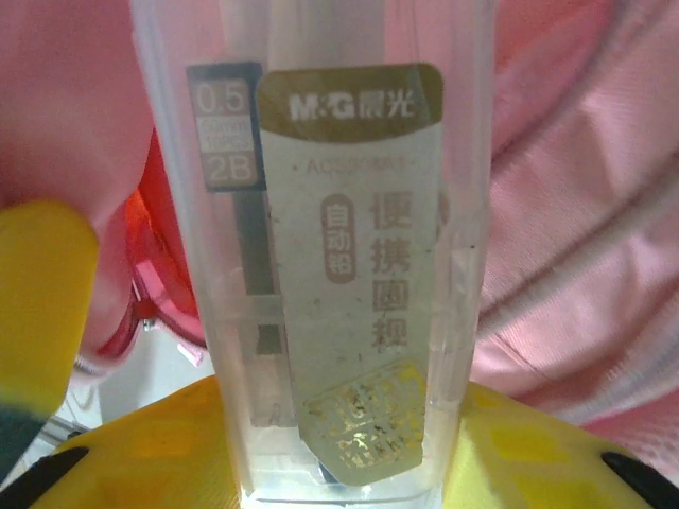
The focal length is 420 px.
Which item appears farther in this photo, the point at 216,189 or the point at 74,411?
the point at 74,411

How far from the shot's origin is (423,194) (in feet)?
0.212

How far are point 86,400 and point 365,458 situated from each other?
0.515 m

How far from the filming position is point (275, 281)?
2.75 inches

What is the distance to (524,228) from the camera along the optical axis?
0.132m

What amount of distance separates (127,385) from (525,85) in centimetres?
44.1

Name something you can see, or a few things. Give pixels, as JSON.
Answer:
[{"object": "clear labelled case", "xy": [340, 265]}]

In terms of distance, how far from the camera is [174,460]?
62mm

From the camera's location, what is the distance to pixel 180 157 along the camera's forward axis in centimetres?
6.5

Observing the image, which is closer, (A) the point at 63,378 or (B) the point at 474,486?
(B) the point at 474,486

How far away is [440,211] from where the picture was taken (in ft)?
0.216

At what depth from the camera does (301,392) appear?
0.073 metres

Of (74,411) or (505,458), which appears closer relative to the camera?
(505,458)

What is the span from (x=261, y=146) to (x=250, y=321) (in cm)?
3.0

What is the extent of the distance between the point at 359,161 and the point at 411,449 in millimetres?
53

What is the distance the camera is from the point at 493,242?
13.7 cm

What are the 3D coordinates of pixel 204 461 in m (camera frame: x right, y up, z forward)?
(-0.020, -0.031, 0.062)

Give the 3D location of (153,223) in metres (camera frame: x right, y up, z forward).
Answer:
(-0.077, 0.013, 0.174)
